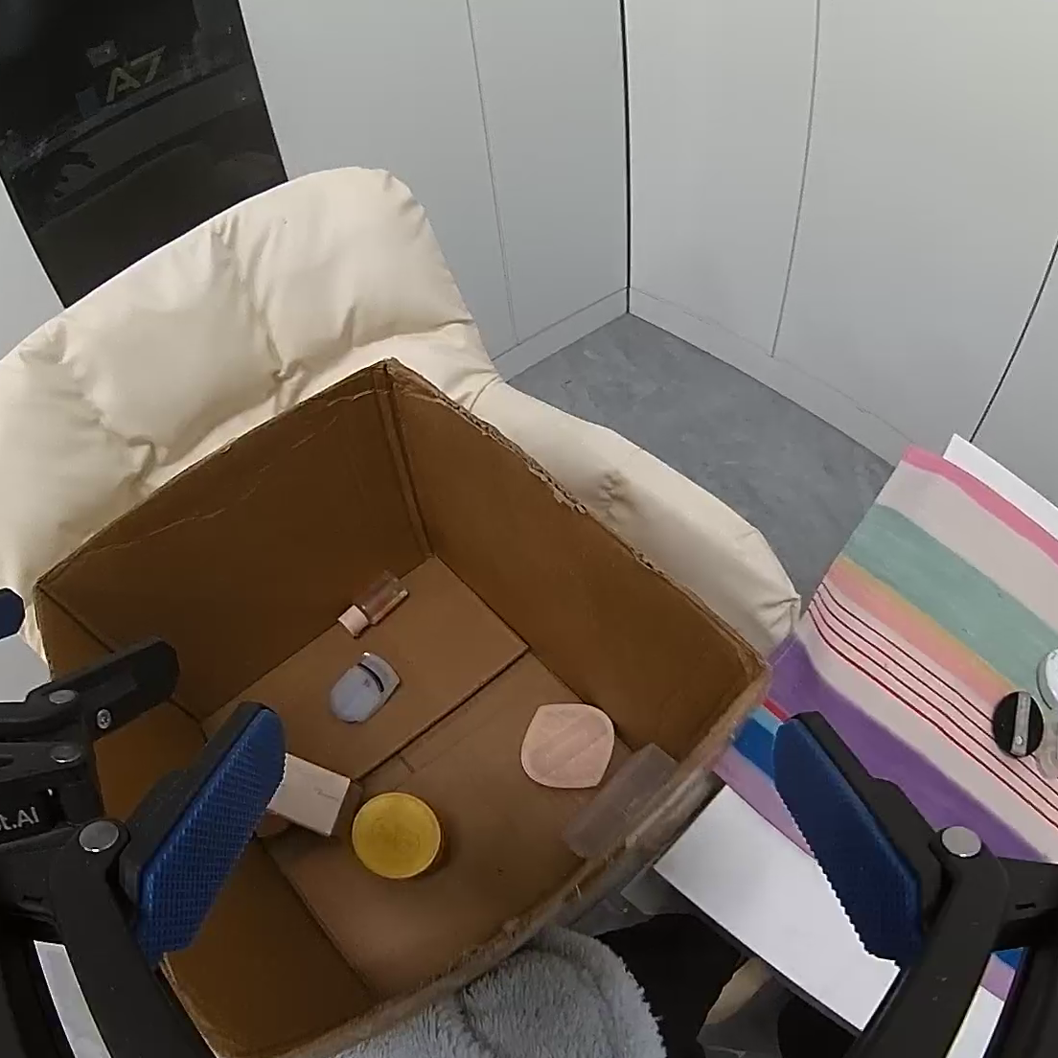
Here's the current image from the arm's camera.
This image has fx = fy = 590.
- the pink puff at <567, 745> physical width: 6.7 centimetres
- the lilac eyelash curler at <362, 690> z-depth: 44.2 centimetres
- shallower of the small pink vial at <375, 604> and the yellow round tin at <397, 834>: the yellow round tin
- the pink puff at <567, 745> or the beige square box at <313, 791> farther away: the pink puff
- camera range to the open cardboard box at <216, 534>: 34.7 centimetres
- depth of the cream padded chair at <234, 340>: 43.8 centimetres
